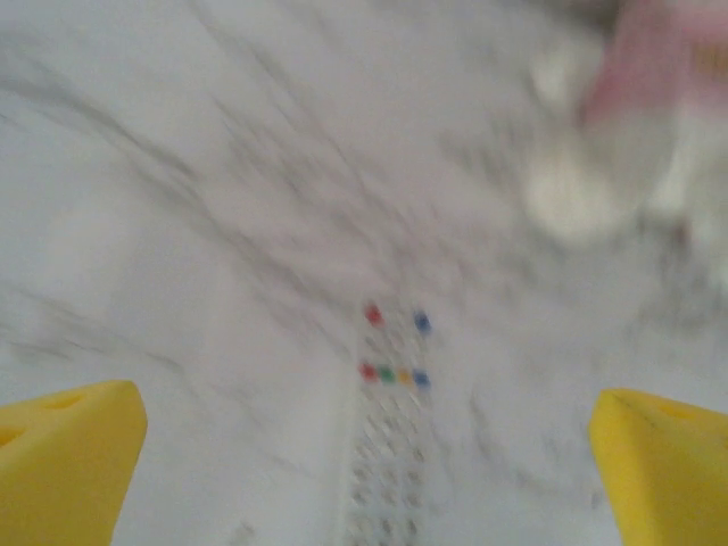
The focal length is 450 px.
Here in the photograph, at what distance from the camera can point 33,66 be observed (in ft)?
0.845

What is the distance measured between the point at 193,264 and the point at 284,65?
153mm

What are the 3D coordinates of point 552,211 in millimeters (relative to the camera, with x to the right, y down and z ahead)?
(137, -43, 321)

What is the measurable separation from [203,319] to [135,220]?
0.069 metres

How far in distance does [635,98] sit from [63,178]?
370 millimetres

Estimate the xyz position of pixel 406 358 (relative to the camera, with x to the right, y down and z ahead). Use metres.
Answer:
(0.027, 0.054, 0.275)

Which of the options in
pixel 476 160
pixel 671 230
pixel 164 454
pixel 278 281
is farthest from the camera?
pixel 671 230

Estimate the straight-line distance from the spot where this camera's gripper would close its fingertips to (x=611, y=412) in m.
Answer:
0.049

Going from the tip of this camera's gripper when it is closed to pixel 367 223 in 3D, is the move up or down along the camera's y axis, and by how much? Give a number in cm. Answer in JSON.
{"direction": "up", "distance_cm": 6.1}

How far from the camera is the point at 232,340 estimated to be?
0.818ft

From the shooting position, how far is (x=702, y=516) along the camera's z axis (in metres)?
0.065

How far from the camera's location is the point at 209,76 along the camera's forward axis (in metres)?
0.287

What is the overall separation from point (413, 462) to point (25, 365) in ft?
0.693

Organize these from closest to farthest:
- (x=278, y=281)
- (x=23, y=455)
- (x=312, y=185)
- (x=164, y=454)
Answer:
(x=23, y=455)
(x=164, y=454)
(x=278, y=281)
(x=312, y=185)

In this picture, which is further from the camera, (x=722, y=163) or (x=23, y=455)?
(x=722, y=163)

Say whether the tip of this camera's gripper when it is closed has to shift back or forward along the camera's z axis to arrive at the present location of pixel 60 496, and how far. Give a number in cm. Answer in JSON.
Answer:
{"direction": "back", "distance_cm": 2.3}

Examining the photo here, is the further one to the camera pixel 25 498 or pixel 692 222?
pixel 692 222

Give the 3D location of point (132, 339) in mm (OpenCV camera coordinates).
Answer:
(-122, 36, 235)

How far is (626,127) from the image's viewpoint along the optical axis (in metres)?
0.301

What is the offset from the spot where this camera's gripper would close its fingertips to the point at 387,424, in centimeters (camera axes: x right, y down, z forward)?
(1.4, 6.0, 16.5)

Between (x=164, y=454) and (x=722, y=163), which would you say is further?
(x=722, y=163)

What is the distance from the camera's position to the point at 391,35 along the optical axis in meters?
0.338

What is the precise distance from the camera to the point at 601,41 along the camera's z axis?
0.352m

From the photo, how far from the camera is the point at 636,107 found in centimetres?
30.7

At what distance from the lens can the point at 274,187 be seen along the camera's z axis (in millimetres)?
280

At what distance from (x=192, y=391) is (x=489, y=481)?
0.600ft

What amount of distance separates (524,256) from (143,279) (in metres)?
0.250
